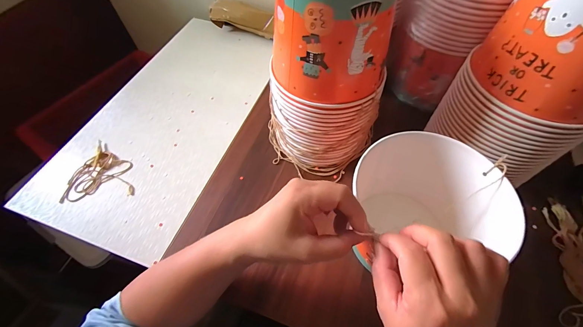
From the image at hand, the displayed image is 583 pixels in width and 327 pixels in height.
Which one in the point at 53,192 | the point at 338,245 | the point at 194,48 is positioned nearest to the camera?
the point at 338,245

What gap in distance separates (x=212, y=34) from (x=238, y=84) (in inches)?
7.42

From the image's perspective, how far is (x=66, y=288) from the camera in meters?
0.80

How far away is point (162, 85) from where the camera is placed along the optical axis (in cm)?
56.3

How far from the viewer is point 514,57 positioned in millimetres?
287

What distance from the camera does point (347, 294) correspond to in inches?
13.91

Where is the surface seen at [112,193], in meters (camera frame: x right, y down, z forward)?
(-0.285, 0.047, 0.432)

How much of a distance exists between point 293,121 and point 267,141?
104 mm

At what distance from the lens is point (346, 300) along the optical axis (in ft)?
1.15

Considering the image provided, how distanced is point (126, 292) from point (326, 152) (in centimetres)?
31.5

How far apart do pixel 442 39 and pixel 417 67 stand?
0.221 feet

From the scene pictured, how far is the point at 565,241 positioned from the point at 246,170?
473 millimetres

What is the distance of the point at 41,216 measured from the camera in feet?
1.34

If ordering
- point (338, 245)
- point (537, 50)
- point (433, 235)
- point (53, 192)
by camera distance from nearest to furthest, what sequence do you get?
point (433, 235) < point (338, 245) < point (537, 50) < point (53, 192)

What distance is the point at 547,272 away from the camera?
1.204ft

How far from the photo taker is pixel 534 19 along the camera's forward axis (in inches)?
10.39

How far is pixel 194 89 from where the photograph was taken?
571 mm

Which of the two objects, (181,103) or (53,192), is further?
(181,103)

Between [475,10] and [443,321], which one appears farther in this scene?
[475,10]

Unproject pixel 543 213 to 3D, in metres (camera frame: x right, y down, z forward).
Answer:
(0.380, 0.076, 0.410)

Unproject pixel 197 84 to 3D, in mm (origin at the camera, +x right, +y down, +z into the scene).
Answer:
(-200, -168, 581)

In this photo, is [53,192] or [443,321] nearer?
[443,321]

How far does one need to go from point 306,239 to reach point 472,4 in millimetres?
363
